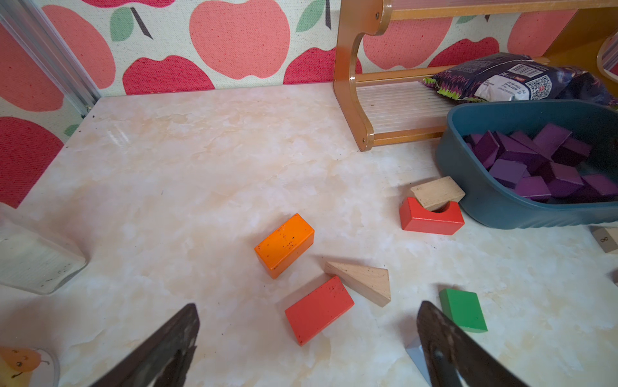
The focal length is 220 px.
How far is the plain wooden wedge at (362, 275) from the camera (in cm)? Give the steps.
Real size ≈ 6.5 cm
Edge pixels: (335, 258), (390, 292)
Size in the image = √((390 - 335)² + (292 - 258)²) = 65 px
Depth = focal length × real size / size in the image = 220 × 6.5 / 65 = 22.0 cm
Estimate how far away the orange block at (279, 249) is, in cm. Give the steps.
Real size ≈ 5.9 cm
Edge pixels: (263, 265), (307, 223)
Size in the image = √((307 - 263)² + (265 - 223)²) = 61 px
Depth = focal length × real size / size in the image = 220 × 5.9 / 61 = 21.3 cm
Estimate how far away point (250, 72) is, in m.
0.466
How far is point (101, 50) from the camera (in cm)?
40.3
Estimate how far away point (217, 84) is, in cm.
47.5
